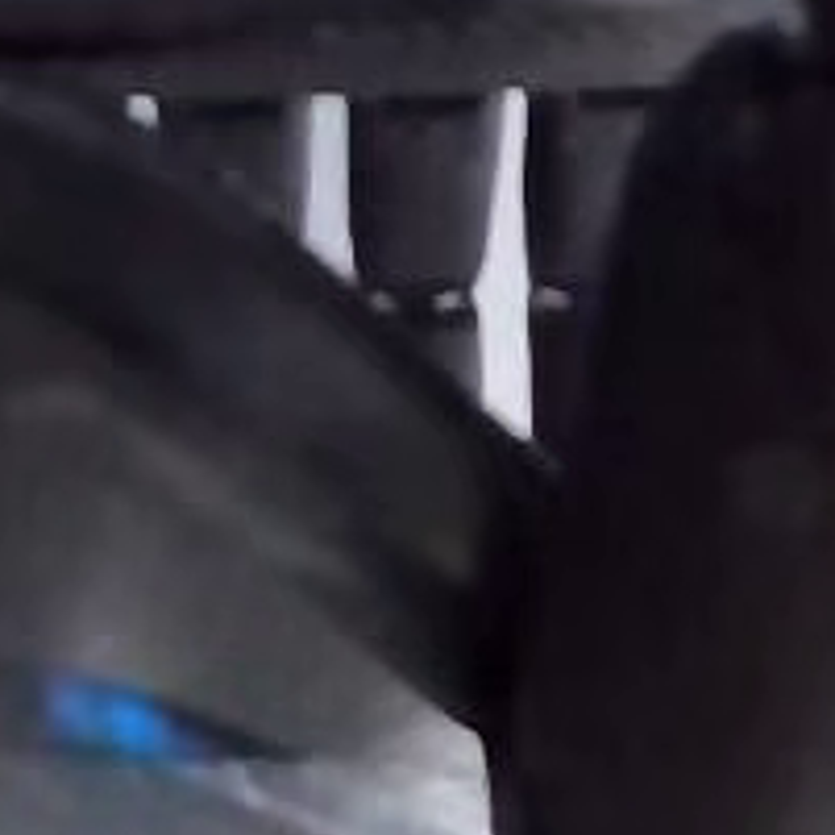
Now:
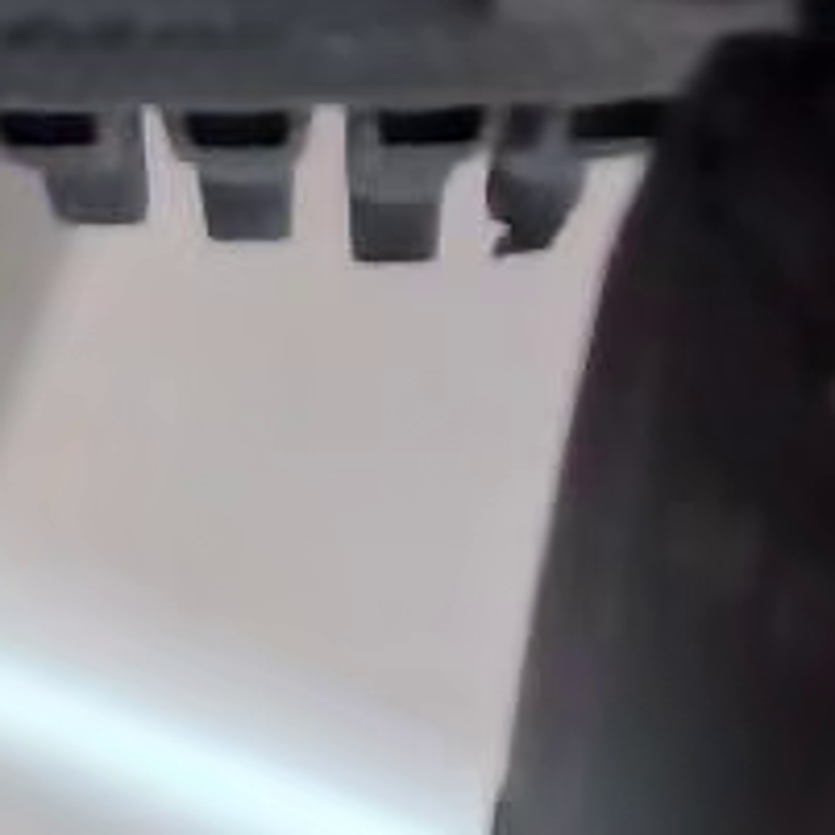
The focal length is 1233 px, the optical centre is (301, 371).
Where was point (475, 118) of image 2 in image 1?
on the gripper
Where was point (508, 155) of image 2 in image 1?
on the gripper
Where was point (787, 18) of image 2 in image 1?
on the gripper
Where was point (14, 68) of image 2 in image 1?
on the gripper
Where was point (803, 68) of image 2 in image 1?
on the gripper
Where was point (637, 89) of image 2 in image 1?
on the gripper
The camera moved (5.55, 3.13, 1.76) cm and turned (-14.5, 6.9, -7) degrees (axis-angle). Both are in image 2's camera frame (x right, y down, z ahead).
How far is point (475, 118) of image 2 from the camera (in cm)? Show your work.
In image 1: it moves with the camera, so can't triangulate
Depth by eye ≈ 10.0 cm
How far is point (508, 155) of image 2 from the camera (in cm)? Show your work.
In image 1: it moves with the camera, so can't triangulate
Depth by eye ≈ 11.2 cm
